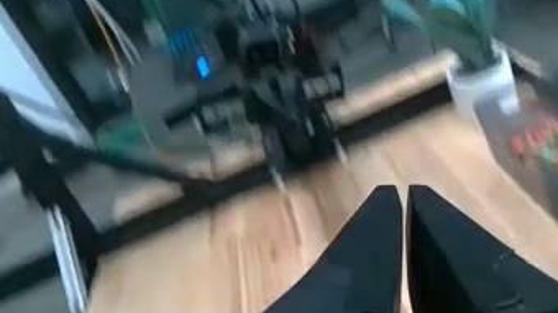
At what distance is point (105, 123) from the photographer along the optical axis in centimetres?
391.6

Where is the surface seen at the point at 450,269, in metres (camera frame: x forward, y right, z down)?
(0.068, 0.022, 0.015)

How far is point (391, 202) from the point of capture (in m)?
0.095

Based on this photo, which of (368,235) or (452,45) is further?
(452,45)

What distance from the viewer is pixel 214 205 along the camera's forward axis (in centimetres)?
87.9

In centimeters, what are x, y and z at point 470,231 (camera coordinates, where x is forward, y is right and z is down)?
(7.9, 2.9, 1.2)

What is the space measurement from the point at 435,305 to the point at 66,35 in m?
4.008

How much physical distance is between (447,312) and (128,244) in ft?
2.838

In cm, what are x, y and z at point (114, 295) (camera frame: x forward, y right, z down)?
(78.9, -22.4, 19.1)

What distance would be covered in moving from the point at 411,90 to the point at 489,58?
0.577ft

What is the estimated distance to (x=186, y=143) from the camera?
1206mm

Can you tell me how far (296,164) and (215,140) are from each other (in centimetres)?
25.1

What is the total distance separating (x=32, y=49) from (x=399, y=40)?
2.337 metres

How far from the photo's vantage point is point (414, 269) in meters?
0.087

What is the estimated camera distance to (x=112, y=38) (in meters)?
3.676

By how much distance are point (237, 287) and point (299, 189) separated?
0.187 m

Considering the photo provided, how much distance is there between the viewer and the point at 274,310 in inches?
2.45

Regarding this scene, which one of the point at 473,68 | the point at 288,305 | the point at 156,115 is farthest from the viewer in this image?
the point at 156,115

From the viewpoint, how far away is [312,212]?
2.455ft

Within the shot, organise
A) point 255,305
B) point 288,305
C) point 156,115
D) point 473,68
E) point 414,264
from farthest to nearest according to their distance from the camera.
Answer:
point 156,115, point 473,68, point 255,305, point 414,264, point 288,305

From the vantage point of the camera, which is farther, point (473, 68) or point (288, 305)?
point (473, 68)

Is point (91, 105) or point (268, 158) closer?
point (268, 158)

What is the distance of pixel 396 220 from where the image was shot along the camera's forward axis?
3.37 inches
